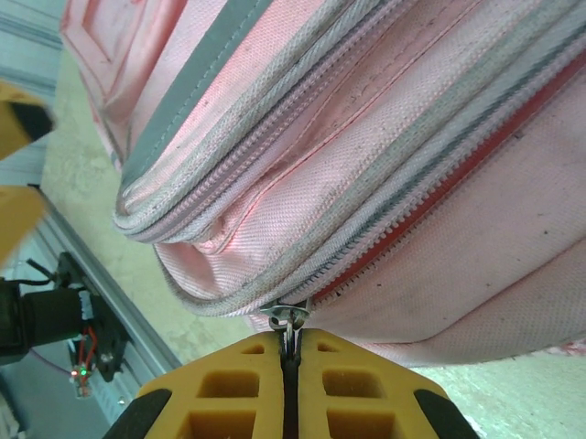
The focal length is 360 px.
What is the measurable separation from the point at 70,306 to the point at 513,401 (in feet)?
1.457

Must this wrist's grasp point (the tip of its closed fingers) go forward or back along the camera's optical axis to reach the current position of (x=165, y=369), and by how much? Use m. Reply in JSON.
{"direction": "forward", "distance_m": 0.257}

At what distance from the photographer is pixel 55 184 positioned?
0.547m

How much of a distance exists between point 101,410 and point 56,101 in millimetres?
445

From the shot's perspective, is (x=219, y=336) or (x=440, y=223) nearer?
(x=440, y=223)

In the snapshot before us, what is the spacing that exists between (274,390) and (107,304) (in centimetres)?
42.9

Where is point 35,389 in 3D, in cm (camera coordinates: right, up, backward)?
(-42.6, -28.7, -59.6)

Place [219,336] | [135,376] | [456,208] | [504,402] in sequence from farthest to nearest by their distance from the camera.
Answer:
[135,376]
[219,336]
[504,402]
[456,208]

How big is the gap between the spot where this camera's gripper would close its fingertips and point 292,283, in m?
0.018

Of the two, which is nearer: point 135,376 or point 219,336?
point 219,336

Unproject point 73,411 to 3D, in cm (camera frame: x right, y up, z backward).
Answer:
(-29.8, -26.7, -49.1)

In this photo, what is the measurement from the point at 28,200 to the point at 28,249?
593mm

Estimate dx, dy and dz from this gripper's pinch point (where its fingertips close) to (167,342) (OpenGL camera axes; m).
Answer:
(-0.120, -0.087, -0.253)

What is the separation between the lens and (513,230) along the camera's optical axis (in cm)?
10.1

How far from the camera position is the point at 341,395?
7.3 cm

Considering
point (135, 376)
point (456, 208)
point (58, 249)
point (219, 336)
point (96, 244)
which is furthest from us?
point (58, 249)

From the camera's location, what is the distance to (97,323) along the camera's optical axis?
1.395 ft

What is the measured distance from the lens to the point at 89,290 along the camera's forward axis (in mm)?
446

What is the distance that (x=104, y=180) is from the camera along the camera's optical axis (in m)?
0.437

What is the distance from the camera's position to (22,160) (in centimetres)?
60.9

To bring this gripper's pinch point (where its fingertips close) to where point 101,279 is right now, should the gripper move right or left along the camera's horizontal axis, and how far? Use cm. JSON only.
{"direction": "left", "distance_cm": 23.6}

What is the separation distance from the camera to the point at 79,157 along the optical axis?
0.487 m

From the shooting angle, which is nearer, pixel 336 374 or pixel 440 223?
pixel 336 374

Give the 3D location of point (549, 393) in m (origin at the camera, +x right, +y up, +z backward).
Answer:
(0.113, -0.077, -0.156)

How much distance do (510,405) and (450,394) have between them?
0.087ft

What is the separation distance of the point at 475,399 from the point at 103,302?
404 millimetres

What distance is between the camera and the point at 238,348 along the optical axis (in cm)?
7.9
